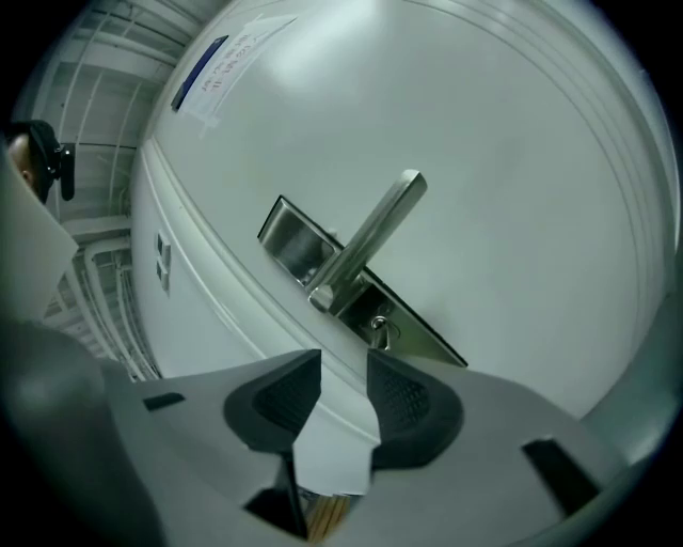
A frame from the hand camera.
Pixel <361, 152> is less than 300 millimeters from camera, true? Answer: Yes
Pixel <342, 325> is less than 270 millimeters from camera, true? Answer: Yes
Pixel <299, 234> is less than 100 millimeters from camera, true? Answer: No
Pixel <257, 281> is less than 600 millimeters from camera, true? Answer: Yes
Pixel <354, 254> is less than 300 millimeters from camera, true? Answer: Yes
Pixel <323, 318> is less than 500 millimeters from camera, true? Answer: Yes
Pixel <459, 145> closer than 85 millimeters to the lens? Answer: No
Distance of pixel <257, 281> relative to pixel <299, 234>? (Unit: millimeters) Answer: 112 millimeters
